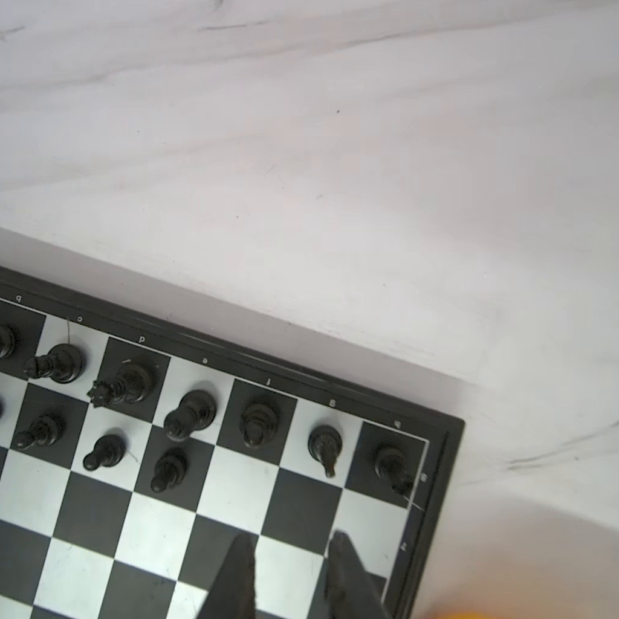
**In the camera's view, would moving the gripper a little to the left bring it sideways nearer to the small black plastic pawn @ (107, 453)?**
yes

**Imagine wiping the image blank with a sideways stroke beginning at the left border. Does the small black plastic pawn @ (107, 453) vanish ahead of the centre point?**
yes

